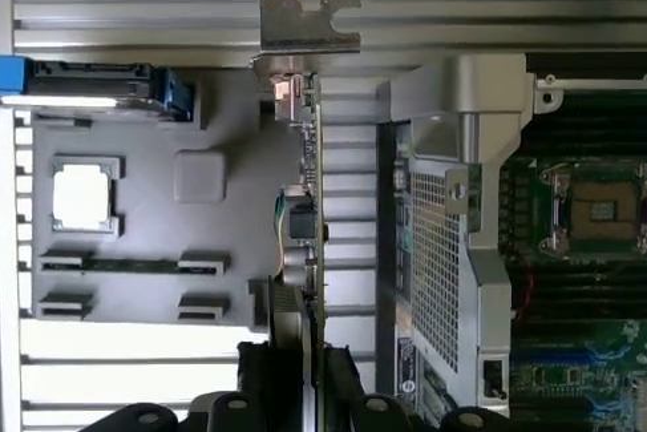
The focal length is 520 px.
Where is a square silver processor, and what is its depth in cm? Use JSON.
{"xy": [81, 178], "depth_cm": 41.2}
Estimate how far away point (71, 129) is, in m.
0.423
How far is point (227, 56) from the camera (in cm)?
43.1
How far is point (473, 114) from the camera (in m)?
0.266
